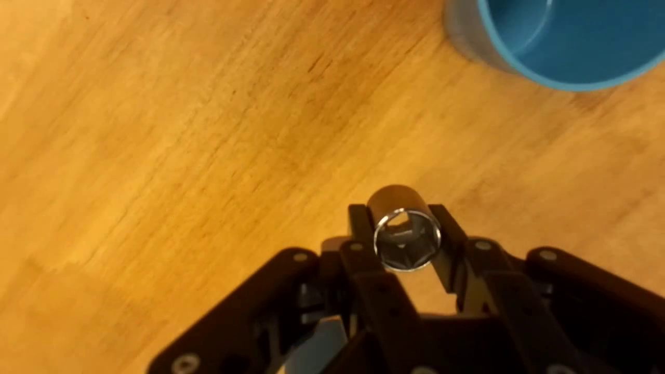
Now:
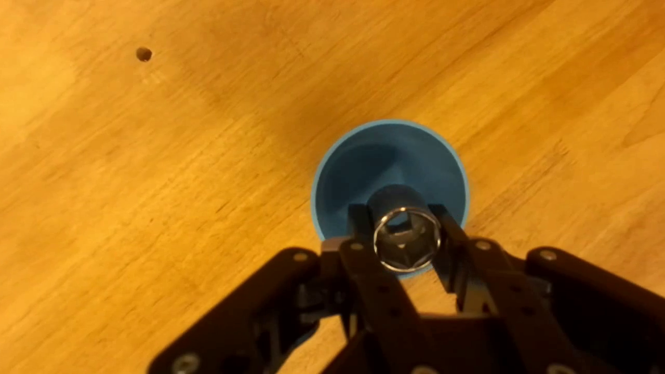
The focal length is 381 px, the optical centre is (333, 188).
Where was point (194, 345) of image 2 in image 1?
on the gripper
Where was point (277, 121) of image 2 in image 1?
out of view
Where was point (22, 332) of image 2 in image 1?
[121, 237]
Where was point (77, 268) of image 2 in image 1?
[162, 162]
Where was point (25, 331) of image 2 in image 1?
[124, 236]
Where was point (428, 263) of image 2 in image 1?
on the gripper
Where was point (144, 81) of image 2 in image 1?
out of view
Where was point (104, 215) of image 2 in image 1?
[177, 95]
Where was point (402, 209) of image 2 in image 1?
moved
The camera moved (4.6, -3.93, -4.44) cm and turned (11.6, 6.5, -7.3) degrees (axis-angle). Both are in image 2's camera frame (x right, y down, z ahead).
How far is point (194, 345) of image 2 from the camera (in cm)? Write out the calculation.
Same point in image 1: it moves with the camera, so can't triangulate
Depth by eye ≈ 8.3 cm
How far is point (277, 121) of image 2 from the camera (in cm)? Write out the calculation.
Same point in image 1: out of view, so can't triangulate
Depth by eye ≈ 25.2 cm
